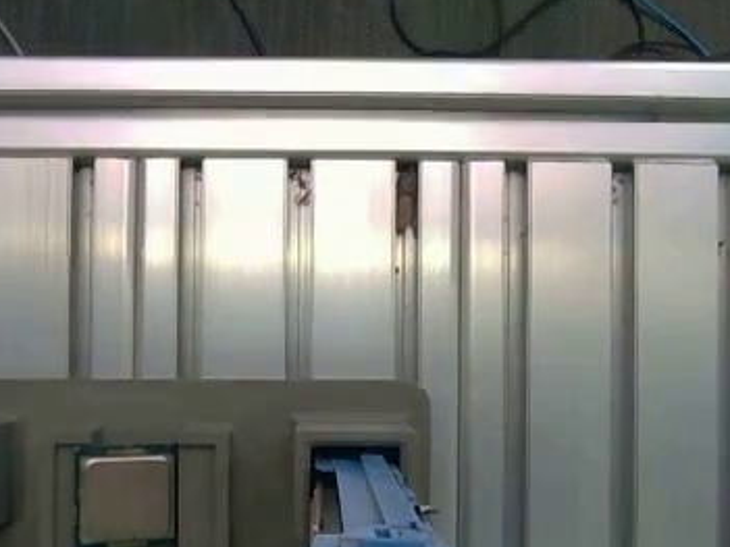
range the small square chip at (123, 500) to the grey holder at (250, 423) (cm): 5.1
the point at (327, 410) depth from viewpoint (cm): 28.9
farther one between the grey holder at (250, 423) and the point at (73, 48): point at (73, 48)
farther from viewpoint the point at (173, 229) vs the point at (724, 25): point at (724, 25)
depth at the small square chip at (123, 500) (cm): 27.5
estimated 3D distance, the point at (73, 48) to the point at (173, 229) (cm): 96.7
